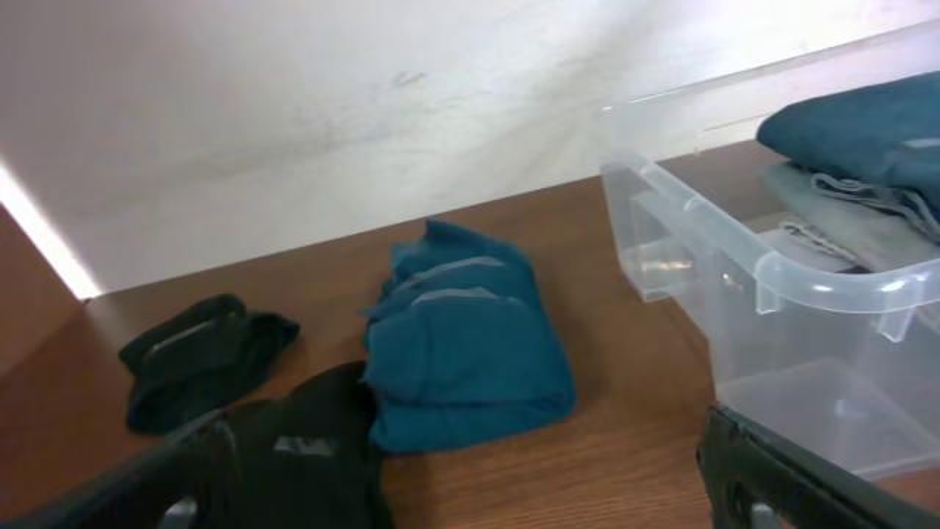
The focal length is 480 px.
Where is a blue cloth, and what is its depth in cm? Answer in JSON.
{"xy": [467, 373], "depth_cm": 27.6}
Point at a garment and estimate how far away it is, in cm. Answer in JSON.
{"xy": [197, 360], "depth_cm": 38.9}
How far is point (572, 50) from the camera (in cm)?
54.7
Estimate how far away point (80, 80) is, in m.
0.544
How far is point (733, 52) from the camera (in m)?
0.552
